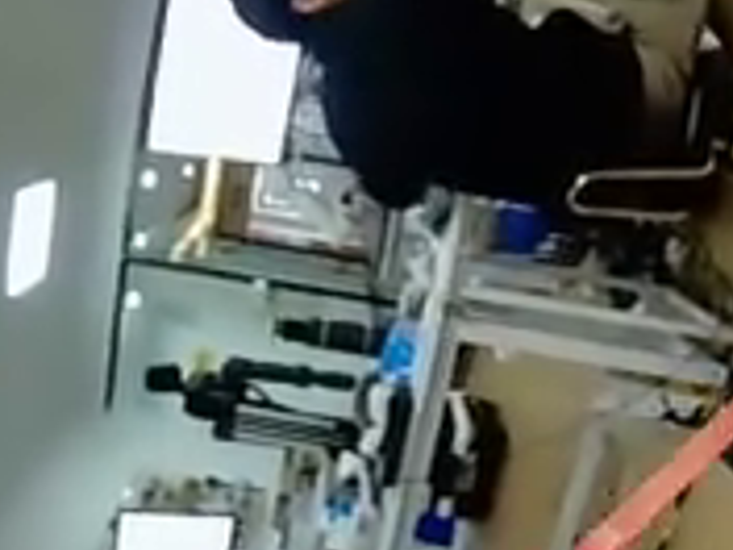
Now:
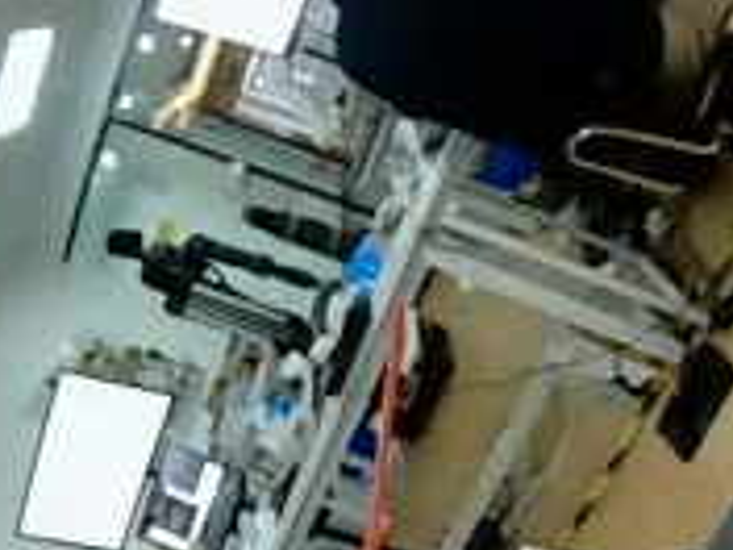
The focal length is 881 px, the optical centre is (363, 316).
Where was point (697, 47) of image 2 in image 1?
[676, 74]
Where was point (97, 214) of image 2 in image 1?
[132, 355]
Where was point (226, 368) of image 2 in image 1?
[286, 483]
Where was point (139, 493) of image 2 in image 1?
out of view
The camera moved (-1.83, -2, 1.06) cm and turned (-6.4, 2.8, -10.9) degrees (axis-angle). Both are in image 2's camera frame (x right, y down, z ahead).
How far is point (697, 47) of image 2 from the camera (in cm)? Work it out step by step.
In image 1: (676, 74)
Lens distortion: too large to triangulate
Depth by eye ≈ 139.7 cm
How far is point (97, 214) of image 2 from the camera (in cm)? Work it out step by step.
In image 1: (132, 355)
Lens distortion: too large to triangulate
Depth by eye ≈ 559.6 cm
